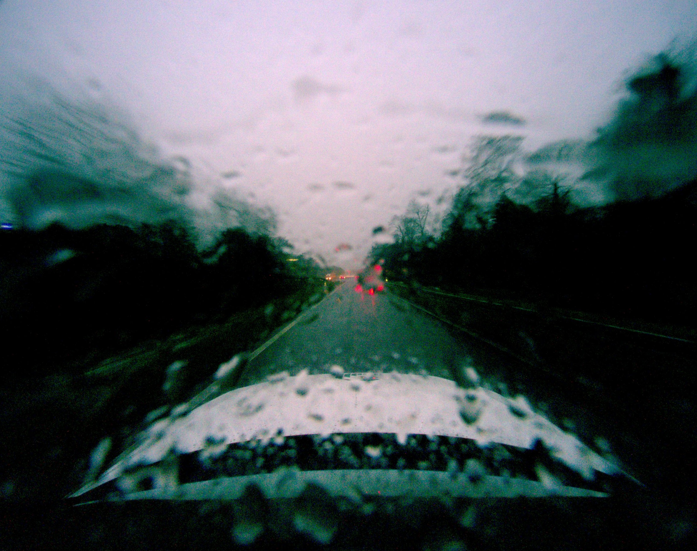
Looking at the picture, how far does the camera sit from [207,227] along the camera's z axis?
14.1m

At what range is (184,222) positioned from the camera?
11940 millimetres

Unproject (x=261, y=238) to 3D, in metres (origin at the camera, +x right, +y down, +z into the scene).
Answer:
(-6.52, -2.49, 18.51)

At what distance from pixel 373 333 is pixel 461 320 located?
3.79 meters

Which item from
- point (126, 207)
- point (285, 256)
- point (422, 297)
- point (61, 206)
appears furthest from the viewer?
point (285, 256)

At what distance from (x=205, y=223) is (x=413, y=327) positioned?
12.3 meters

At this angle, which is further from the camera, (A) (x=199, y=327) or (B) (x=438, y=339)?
(A) (x=199, y=327)

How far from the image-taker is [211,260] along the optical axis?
15.2 m

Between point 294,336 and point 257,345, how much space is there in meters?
0.97

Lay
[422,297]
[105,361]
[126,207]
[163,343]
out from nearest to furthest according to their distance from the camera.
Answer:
1. [105,361]
2. [163,343]
3. [126,207]
4. [422,297]

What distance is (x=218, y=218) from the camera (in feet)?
50.2

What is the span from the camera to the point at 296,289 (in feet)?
99.7

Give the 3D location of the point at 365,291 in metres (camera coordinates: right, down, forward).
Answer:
(1.31, 1.79, 27.48)

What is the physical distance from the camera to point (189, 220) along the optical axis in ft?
37.8

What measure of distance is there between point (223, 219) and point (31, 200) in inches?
348

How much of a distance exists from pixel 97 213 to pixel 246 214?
9.57 metres

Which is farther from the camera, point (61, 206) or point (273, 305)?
point (273, 305)

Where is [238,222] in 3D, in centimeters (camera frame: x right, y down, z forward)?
(-747, -328, 1691)

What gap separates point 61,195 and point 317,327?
873 centimetres

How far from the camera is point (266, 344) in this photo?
5.96m

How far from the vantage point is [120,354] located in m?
5.65

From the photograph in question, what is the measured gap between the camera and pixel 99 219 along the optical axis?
9317 mm

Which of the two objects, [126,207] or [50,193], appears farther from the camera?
[126,207]
